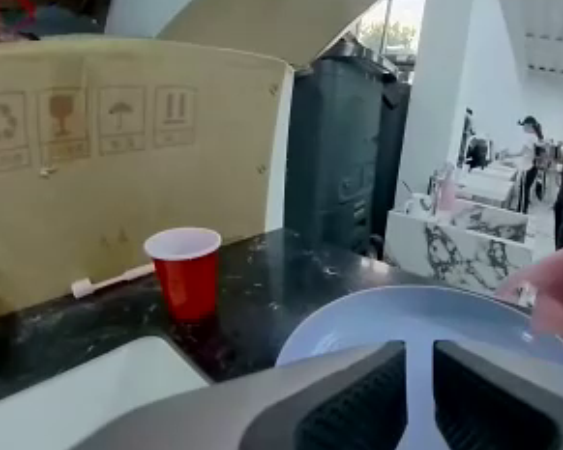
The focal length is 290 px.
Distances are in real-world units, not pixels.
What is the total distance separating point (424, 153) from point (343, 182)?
1.583 feet

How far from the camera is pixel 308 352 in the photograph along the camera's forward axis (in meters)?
0.244

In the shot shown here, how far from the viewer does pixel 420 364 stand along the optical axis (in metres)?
0.233

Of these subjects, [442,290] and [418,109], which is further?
[418,109]

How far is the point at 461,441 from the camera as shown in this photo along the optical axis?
0.070 m

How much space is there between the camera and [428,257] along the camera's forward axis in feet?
2.627

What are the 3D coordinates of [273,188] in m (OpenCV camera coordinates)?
(-0.022, -0.098, 0.819)

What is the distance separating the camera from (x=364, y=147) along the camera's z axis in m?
1.132

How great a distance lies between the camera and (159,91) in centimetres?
33.1

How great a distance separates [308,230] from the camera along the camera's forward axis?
3.451 ft

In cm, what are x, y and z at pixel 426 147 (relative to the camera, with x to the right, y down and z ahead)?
(64.9, -36.7, 121.4)

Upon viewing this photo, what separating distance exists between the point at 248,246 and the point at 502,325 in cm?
38.5

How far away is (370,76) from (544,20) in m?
3.437

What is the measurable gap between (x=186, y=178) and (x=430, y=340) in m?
0.350

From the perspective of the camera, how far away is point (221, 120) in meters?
0.398

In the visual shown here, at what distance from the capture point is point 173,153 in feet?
1.239

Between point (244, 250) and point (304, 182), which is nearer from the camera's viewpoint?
point (244, 250)

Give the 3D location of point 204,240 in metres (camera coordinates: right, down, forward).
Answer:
(-0.083, 0.017, 0.339)

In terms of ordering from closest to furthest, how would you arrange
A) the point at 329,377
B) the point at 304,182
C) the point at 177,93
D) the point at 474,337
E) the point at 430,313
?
the point at 329,377
the point at 474,337
the point at 430,313
the point at 177,93
the point at 304,182

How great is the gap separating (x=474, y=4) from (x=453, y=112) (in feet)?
1.783

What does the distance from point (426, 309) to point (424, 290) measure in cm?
2.2

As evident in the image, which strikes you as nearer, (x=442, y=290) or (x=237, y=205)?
(x=442, y=290)

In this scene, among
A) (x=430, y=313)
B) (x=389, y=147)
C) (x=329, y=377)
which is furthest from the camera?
(x=389, y=147)
